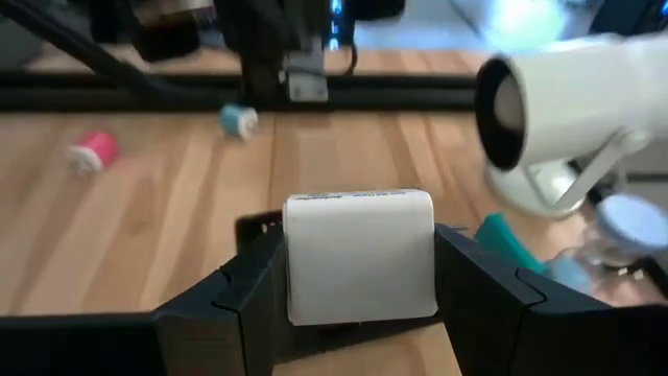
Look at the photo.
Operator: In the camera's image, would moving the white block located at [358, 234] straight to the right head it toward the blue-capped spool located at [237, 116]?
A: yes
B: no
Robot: B
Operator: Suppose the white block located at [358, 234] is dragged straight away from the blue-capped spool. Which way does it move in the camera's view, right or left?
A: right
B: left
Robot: A
